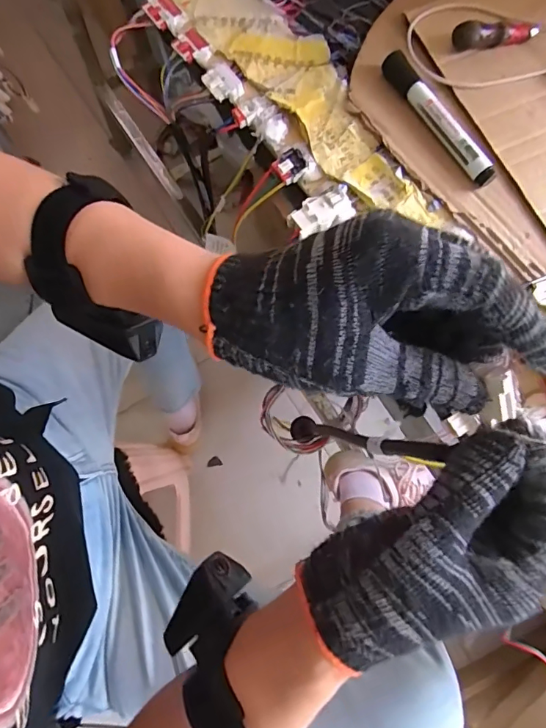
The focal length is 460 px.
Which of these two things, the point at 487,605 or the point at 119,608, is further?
the point at 119,608

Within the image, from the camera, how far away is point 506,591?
194 millimetres

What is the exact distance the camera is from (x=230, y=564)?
28.8cm

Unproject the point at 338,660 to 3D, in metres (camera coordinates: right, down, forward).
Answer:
(0.029, 0.130, 0.204)

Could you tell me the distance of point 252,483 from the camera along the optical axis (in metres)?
1.052

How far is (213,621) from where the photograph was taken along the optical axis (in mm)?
281

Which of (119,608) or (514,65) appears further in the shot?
(119,608)

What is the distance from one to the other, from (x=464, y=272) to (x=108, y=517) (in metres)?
0.444

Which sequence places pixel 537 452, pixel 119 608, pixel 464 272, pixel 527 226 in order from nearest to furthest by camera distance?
pixel 464 272 < pixel 537 452 < pixel 527 226 < pixel 119 608

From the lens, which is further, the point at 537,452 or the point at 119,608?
the point at 119,608

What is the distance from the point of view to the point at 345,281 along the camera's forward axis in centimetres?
18.0

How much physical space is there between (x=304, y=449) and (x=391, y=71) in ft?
1.199

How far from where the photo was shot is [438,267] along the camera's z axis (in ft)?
0.567

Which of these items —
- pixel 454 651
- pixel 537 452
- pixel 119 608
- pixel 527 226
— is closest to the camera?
pixel 537 452

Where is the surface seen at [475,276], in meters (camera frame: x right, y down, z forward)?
(0.075, -0.033, 0.173)

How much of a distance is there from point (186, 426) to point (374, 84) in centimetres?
74.2

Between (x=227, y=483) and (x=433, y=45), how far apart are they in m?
0.893

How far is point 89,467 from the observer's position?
1.524 ft

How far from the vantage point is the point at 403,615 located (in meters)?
0.192

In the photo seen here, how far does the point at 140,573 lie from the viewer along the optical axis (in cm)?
48.5

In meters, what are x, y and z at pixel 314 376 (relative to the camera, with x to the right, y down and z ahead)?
(0.017, 0.005, 0.195)

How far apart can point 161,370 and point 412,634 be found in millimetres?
779

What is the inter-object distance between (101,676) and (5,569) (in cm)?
28.7
